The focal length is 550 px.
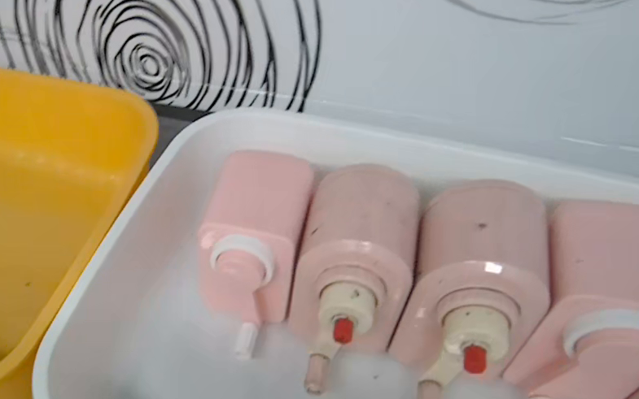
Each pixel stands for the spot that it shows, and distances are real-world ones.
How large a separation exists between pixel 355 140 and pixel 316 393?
0.485 feet

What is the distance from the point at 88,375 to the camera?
0.898 feet

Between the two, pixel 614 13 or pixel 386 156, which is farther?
pixel 614 13

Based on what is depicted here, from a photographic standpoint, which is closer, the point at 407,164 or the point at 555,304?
the point at 555,304

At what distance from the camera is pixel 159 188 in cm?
33.6

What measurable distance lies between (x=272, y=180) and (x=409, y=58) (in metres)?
0.198

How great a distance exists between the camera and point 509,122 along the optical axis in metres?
0.497

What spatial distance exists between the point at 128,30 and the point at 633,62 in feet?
1.201

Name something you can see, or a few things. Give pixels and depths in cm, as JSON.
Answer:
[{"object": "white box", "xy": [66, 383], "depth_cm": 24.8}, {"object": "pastel pink pencil sharpeners", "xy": [614, 267], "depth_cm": 29.6}]

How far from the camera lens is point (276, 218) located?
306 mm

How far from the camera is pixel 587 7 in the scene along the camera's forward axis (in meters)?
0.449

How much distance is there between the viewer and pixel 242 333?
33.6 centimetres

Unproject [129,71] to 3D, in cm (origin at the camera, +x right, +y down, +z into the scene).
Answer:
(-18.0, -11.8, 52.7)

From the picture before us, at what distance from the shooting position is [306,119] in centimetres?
37.8

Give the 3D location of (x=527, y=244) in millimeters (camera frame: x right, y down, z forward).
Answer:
(88, 22, 296)

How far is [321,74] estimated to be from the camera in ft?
1.643
